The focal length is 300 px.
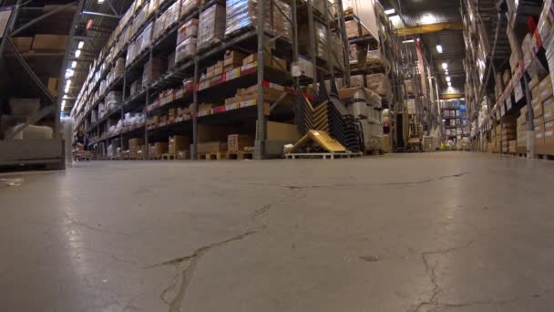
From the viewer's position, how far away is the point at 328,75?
746 centimetres

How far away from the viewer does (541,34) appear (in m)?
2.82

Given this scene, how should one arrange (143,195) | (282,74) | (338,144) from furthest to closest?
(282,74) → (338,144) → (143,195)

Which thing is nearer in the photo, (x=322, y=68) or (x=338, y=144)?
(x=338, y=144)

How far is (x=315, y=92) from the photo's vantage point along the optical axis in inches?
248

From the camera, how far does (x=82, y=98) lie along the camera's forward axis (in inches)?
760

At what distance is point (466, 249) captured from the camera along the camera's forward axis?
575 millimetres

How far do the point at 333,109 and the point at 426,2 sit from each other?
14.4m

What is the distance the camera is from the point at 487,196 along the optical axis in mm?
1108

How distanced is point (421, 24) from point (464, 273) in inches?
809

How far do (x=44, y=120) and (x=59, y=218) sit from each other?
316cm

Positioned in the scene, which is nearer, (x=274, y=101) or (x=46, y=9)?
(x=46, y=9)

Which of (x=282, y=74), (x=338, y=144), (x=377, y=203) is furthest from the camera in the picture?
(x=282, y=74)

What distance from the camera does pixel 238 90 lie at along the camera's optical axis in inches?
230

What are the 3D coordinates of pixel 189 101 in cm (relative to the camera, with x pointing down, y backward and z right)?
(-157, -858, -253)

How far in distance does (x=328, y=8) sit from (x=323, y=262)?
7.92 metres

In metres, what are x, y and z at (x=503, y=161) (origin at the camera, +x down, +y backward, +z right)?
(0.06, -3.53, 2.70)

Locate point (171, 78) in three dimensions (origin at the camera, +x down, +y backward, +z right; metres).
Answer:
(-2.19, -8.33, -2.97)

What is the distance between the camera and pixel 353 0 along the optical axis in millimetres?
8602

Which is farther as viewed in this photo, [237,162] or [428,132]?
[428,132]

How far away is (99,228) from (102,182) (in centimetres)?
121

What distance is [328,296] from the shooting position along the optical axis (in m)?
0.41

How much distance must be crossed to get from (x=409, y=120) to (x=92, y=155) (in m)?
14.9
